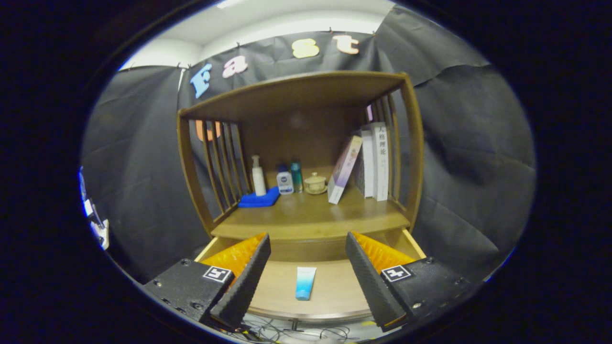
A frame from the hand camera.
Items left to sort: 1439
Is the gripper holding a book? No, the gripper is not holding a book.
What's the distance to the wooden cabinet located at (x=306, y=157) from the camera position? about 521 millimeters
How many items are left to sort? 1439 items
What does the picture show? A gripper's two jaws face a wooden cabinet holding bottles, a small pot and books, with a blue and white tube in front.
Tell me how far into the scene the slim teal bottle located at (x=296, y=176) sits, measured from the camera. about 528 millimeters
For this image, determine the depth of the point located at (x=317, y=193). about 518 millimeters
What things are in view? Cabinet, bottles, lidded pot, books, tube, blue item, letters, gripper jaws.
